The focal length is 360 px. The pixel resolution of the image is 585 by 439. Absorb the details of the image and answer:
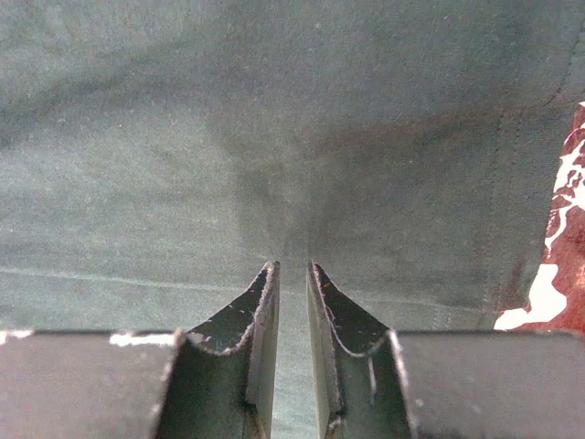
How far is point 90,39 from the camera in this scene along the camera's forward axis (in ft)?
0.407

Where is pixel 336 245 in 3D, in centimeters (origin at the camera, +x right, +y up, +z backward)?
(1.7, -0.9, -15.4)

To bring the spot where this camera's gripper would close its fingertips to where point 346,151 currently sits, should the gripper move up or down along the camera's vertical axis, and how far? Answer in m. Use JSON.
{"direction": "up", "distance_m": 0.046}

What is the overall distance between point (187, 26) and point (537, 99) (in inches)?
4.65

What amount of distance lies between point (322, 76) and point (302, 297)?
100 millimetres

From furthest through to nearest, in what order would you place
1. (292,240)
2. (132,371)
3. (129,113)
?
(292,240) > (129,113) > (132,371)

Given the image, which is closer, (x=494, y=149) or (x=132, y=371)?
(x=132, y=371)

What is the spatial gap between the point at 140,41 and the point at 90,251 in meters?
0.109

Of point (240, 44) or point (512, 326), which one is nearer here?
point (240, 44)

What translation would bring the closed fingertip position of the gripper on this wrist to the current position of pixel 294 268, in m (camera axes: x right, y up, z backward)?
(0.001, -0.001, -0.015)

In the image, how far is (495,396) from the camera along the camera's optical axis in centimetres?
3.0

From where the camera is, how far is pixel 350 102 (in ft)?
0.405

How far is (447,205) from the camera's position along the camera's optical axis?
5.51 inches

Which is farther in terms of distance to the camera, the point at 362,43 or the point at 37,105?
the point at 37,105

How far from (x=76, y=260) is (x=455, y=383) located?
202 millimetres

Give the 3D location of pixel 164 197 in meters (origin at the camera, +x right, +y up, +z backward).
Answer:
(-0.056, 0.011, -0.153)

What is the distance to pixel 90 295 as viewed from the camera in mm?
197

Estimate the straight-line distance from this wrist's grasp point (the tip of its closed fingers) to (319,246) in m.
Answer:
0.016

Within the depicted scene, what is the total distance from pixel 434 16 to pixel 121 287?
0.186 m

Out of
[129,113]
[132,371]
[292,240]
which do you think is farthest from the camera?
[292,240]

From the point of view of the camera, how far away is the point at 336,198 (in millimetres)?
141

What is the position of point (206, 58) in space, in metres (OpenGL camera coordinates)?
(-0.031, 0.057, -0.123)

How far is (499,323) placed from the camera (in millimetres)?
161

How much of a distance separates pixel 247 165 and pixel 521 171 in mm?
101

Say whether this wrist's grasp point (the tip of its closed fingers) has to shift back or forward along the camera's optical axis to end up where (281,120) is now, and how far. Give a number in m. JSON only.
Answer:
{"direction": "back", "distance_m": 0.021}

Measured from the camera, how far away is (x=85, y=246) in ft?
0.587

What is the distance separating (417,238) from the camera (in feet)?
0.483
